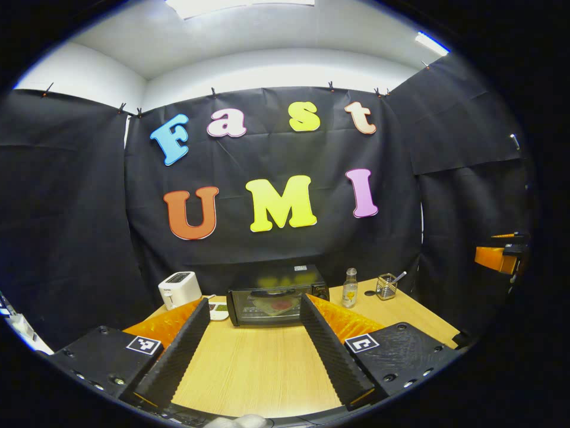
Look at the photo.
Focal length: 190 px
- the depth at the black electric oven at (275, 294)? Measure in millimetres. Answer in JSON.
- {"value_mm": 522}
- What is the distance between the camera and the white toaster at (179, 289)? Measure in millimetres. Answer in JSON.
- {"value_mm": 599}
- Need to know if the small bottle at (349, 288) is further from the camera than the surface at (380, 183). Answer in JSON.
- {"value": false}
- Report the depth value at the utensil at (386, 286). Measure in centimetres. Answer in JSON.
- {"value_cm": 61.2}
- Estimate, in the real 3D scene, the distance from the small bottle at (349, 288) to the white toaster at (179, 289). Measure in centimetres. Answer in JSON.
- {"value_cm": 63.7}
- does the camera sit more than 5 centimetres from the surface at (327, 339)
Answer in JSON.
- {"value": true}
